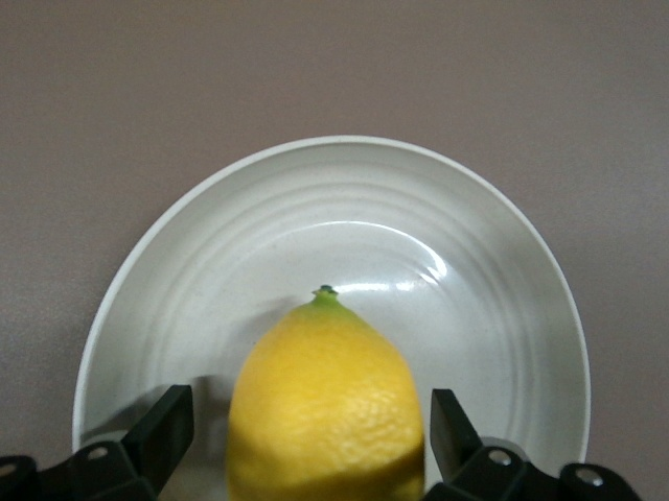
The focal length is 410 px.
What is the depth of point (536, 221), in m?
0.208
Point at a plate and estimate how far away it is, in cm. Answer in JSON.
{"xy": [423, 249], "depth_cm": 17.7}
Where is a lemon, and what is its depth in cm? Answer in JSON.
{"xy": [326, 423], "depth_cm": 10.8}
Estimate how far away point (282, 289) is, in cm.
16.0
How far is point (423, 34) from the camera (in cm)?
20.1
